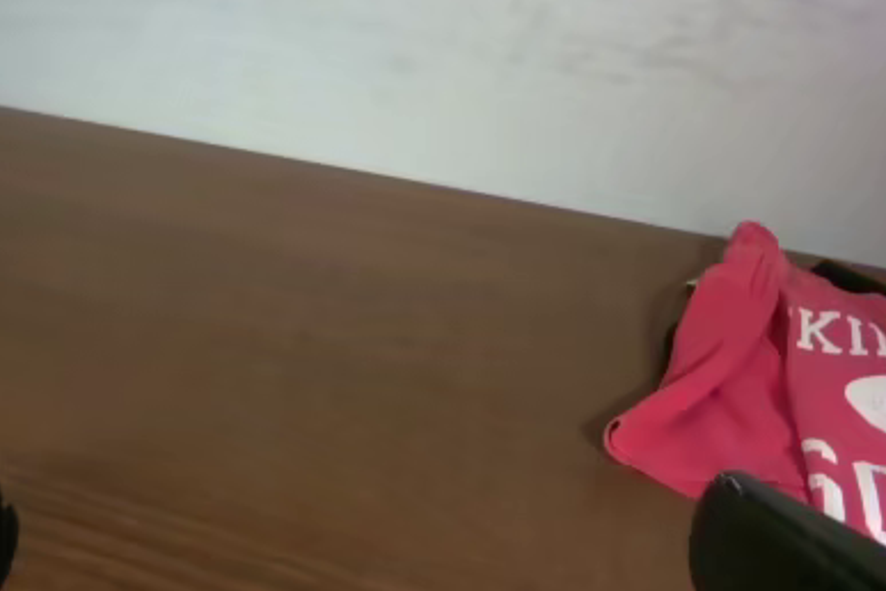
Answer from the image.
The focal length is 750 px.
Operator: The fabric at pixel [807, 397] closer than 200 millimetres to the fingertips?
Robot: no
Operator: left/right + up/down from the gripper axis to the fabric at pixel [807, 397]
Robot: right by 224 millimetres; down by 153 millimetres
